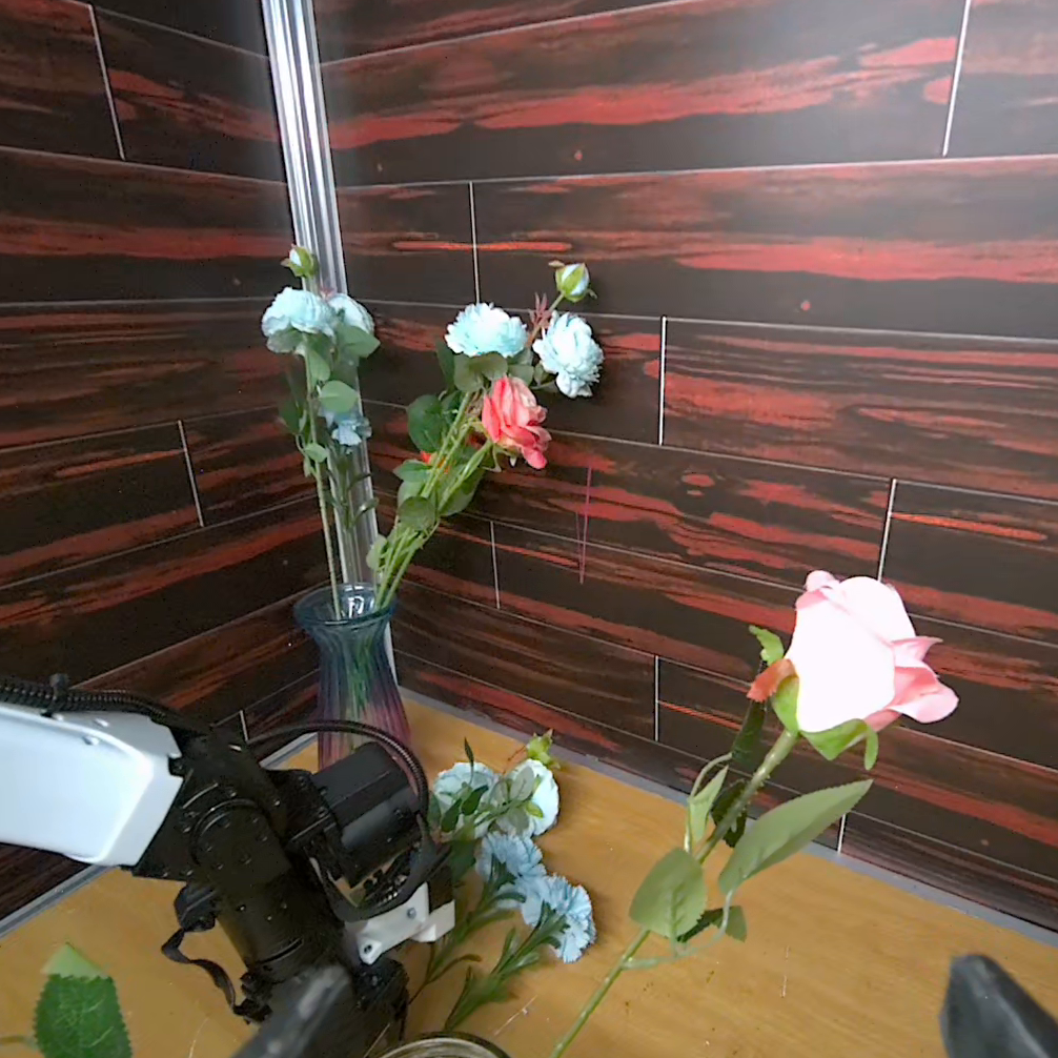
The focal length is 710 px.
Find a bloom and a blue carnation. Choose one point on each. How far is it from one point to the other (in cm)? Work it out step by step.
Bloom: at (859, 652), depth ≈ 25.2 cm
Blue carnation: at (488, 328), depth ≈ 63.4 cm
Offset across the image ≈ 32.3 cm
Depth offset = 63.4 − 25.2 = 38.2 cm
Straight-line distance = √(offset across the image² + depth offset²) = √(32.3² + 38.2²) = 50.0 cm
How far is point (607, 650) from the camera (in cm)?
82.7
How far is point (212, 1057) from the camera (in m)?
0.539
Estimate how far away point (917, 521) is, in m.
0.609
